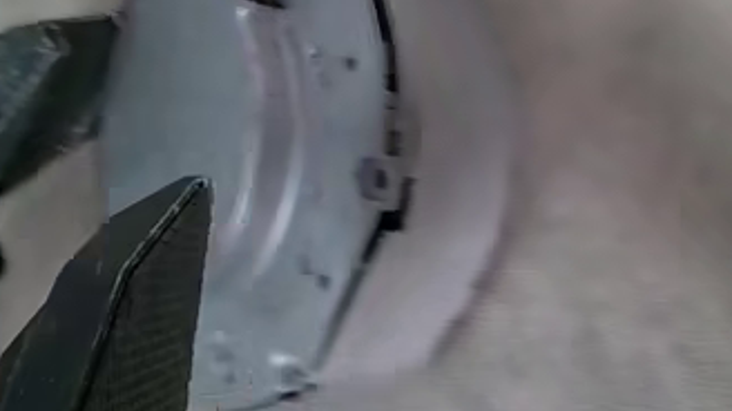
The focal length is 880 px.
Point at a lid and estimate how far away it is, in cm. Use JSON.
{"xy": [282, 128], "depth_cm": 12.4}
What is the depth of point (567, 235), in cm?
13.1
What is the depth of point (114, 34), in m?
0.158
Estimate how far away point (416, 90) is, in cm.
12.5
